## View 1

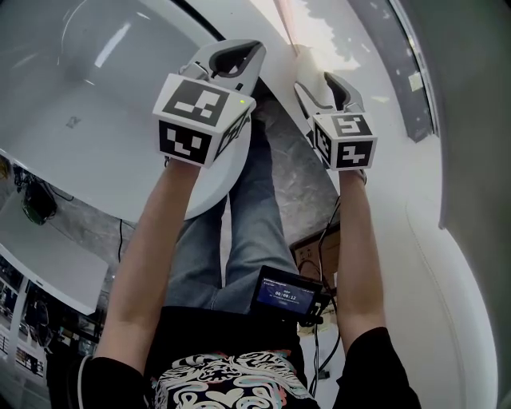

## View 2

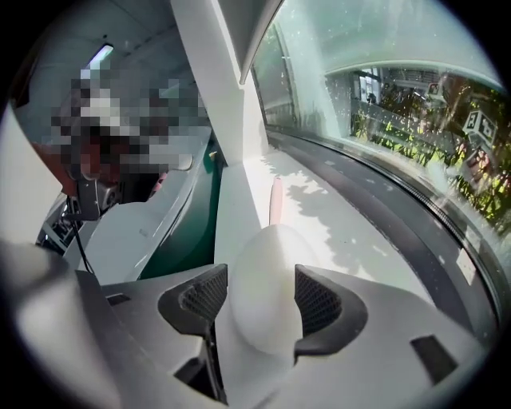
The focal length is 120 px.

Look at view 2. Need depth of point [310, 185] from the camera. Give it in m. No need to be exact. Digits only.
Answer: 0.29
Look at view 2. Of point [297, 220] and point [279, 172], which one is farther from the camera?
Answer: point [279, 172]
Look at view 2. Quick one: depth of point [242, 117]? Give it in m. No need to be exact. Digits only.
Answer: 0.44
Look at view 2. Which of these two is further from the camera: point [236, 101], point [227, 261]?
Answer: point [236, 101]
